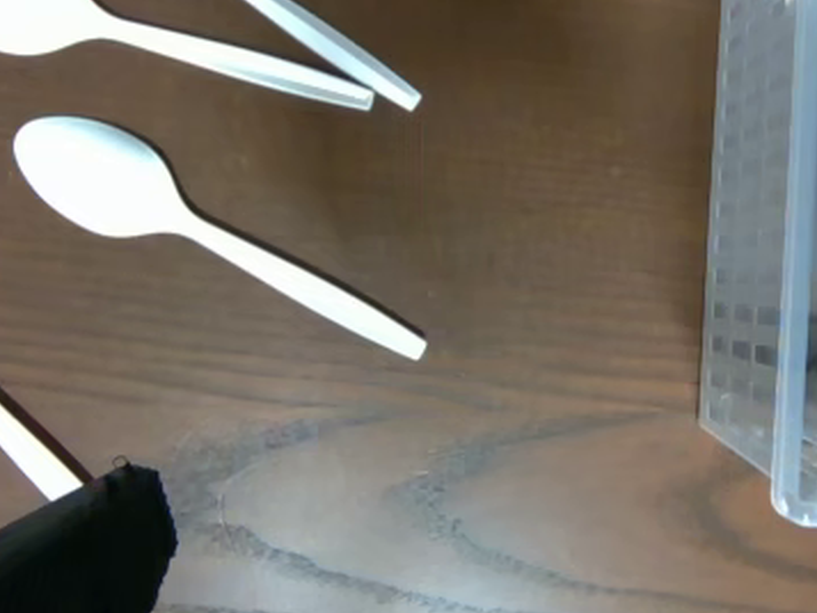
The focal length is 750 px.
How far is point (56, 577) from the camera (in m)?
0.073
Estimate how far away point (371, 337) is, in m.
0.287
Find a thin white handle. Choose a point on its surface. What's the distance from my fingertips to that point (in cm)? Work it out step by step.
Where the fingertips would meet: at (500, 509), depth ≈ 9.5 cm
Thin white handle: at (310, 289), depth ≈ 28.4 cm
Ahead = object depth - fingertip depth = 28.4 - 9.5 = 18.9 cm
Right of the fingertips ≈ -7.4 cm
Down from the fingertips ≈ -1.7 cm
Total distance = √(ahead² + right² + down²) = √(18.9² + (-7.4)² + (-1.7)²) = 20.4 cm
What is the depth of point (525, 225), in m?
0.299
